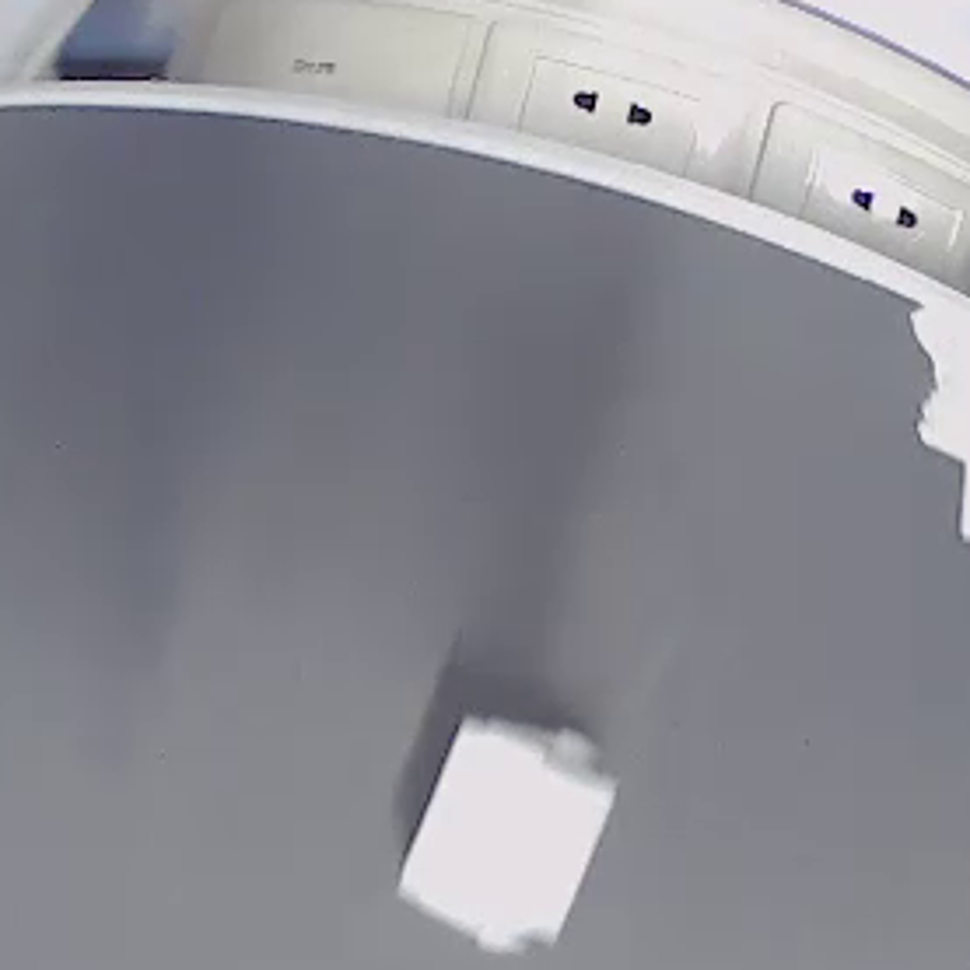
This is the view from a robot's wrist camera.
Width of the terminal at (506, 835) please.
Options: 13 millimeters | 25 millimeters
25 millimeters
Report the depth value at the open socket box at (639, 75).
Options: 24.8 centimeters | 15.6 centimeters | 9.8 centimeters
24.8 centimeters
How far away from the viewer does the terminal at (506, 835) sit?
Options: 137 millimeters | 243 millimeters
137 millimeters
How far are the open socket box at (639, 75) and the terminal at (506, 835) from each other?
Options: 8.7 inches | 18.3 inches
8.7 inches
